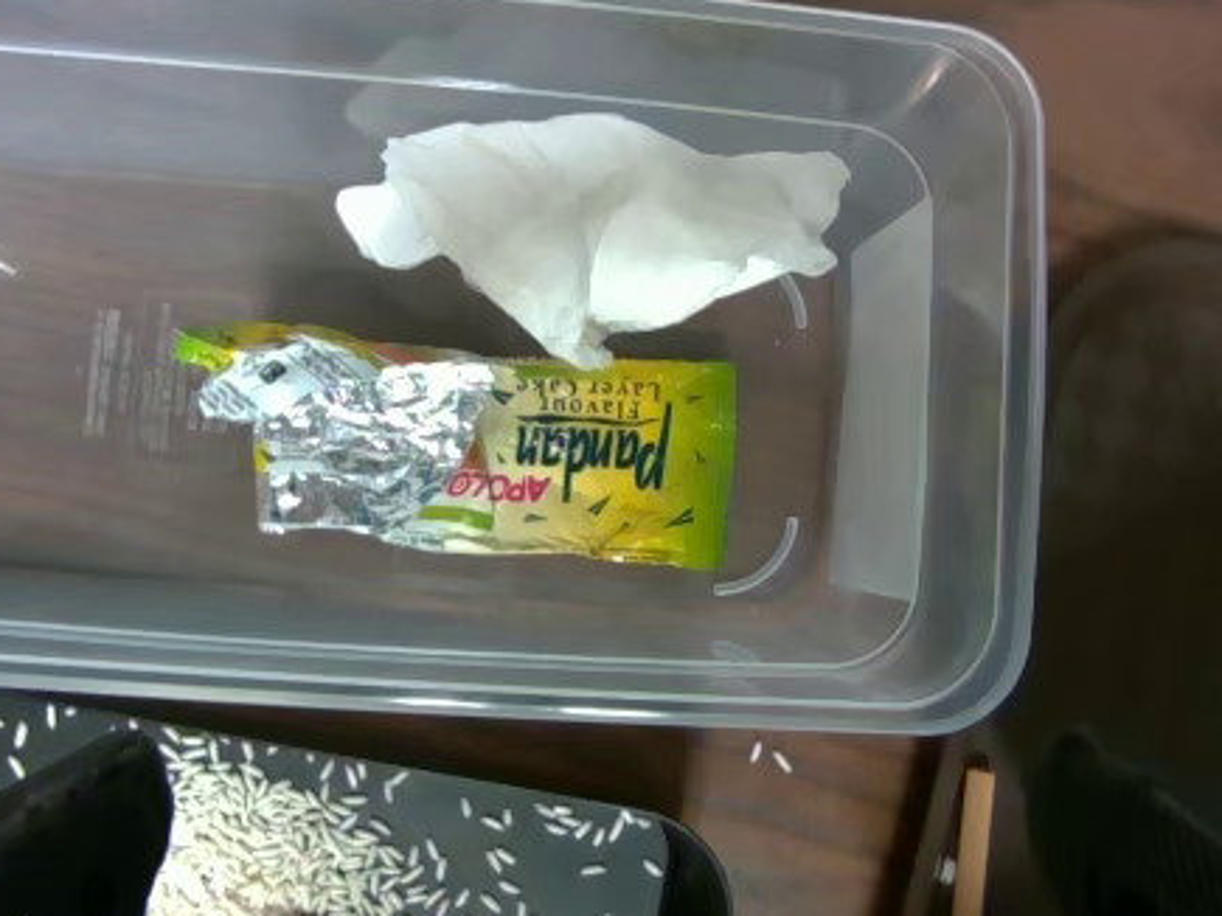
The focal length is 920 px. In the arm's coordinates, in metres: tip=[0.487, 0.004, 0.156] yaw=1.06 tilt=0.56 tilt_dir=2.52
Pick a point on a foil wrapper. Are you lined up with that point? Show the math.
Foil wrapper: at (363, 425)
Where the gripper would land: (569, 681)
Gap right in the image ≈ -0.048 m
Gap up in the image ≈ 0.052 m
Image right, in the arm's axes = (cos(yaw), sin(yaw)) = (cos(1.06), sin(1.06)) = (0.489, 0.872)
Image up, in the arm's axes = (-sin(yaw), cos(yaw)) = (-0.872, 0.489)
Move = gap right × image right + gap up × image up = -0.048 × (0.489, 0.872) + 0.052 × (-0.872, 0.489) = (-0.069, -0.016) m
Goal = tip + move = (0.487, 0.004) + (-0.069, -0.016) = (0.418, -0.012) m
Distance to move = √((-0.069)² + (-0.016)²) = 0.071 m
Lined up (within 0.02 m)? 0.071 ≥ 0.02, so no
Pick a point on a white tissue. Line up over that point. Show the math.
White tissue: at (608, 226)
Where the gripper would land: (569, 681)
Gap right in the image ≈ 0.009 m
Gap up in the image ≈ 0.096 m
Image right, in the arm's axes = (cos(yaw), sin(yaw)) = (cos(1.06), sin(1.06)) = (0.489, 0.872)
Image up, in the arm's axes = (-sin(yaw), cos(yaw)) = (-0.872, 0.489)
Move = gap right × image right + gap up × image up = 0.009 × (0.489, 0.872) + 0.096 × (-0.872, 0.489) = (-0.079, 0.055) m
Goal = tip + move = (0.487, 0.004) + (-0.079, 0.055) = (0.408, 0.059) m
Distance to move = √((-0.079)² + 0.055²) = 0.096 m
Lined up before moving (within 0.02 m)? 0.096 ≥ 0.02, so no
